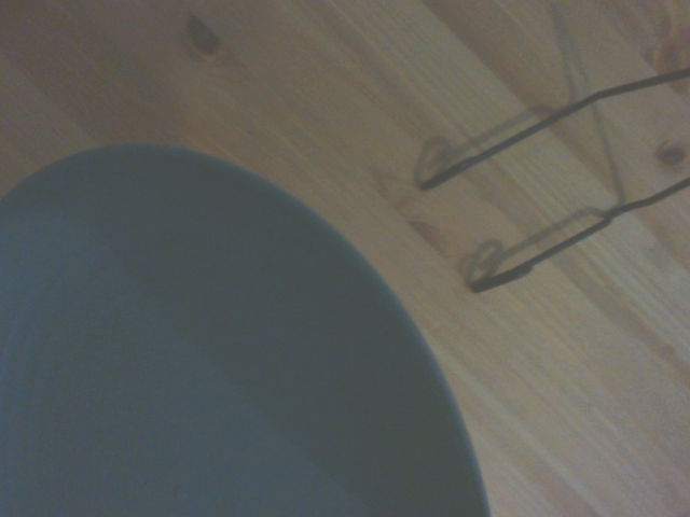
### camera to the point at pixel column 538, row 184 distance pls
About 0.416 m.

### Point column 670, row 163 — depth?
Point column 670, row 163 sits about 0.431 m away.

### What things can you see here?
I can see a blue-grey plate and a bent dark wire object on a wooden surface.

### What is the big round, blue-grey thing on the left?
It looks like a plate.

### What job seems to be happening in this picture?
It may involve handling the dish near the wire object, but the photo doesn't show clearly what is being done.

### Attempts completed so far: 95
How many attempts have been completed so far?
So far, 95 attempts have been completed.

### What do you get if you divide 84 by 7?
84 divided by 7 is 12.

